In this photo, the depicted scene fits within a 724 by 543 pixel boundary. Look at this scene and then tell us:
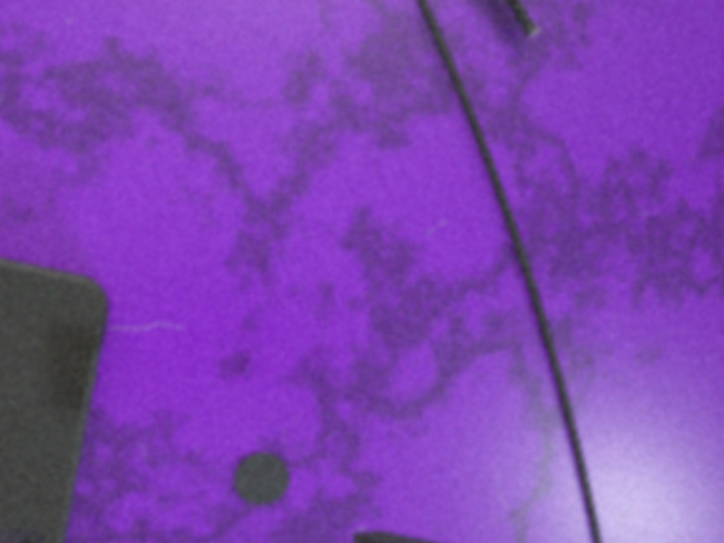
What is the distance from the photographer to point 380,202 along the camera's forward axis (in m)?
0.23

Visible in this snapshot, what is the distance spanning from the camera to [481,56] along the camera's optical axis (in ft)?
0.75

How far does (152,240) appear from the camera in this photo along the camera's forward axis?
210mm

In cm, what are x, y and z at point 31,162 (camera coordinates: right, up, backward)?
(-9.9, 3.5, -19.8)

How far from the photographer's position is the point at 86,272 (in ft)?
0.67

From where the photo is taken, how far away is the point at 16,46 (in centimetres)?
19.3

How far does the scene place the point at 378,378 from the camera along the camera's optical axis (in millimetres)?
232

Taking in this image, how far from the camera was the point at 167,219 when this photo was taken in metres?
0.21

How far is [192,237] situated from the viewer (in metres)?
0.21

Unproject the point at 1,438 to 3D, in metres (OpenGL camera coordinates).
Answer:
(-0.111, -0.052, -0.196)
